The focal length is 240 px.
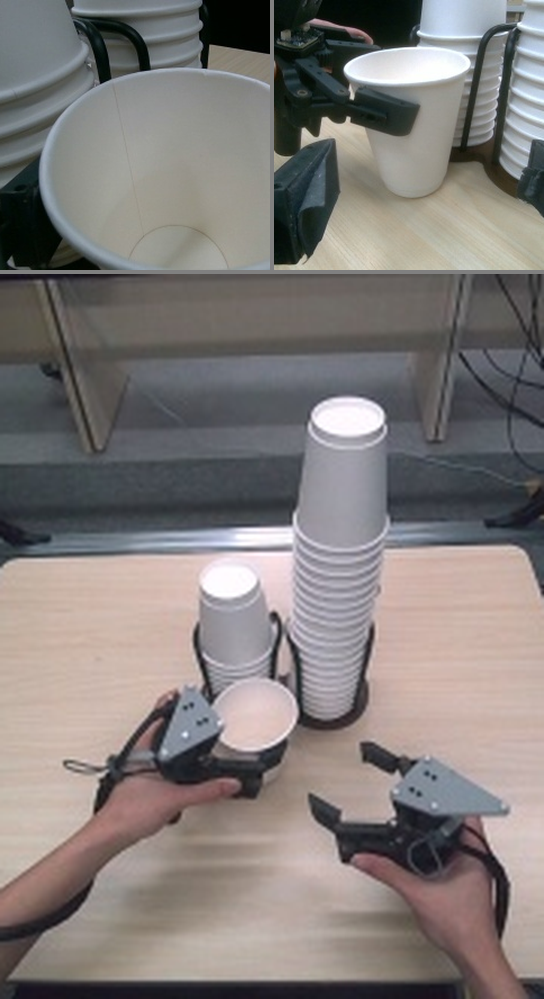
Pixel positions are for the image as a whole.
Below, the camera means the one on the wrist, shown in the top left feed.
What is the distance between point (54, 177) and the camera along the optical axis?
68 millimetres

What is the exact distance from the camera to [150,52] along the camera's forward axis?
0.472 feet

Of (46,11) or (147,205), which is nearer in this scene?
(46,11)

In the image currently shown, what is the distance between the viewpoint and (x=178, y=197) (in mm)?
131

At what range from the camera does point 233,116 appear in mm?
91

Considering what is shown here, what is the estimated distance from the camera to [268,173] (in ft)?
0.274

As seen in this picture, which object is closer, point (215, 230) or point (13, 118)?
point (13, 118)

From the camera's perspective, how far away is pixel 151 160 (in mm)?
113

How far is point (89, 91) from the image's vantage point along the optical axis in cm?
8.8

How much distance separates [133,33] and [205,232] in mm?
118

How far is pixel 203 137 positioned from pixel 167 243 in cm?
7.4

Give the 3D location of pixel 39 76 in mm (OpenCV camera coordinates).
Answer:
(-35, -21, 93)

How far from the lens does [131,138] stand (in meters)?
0.103

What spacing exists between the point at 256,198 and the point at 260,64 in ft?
1.149

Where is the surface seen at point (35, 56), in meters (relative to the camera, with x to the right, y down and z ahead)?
(-0.036, -0.028, 0.091)

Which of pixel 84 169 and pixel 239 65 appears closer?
pixel 84 169
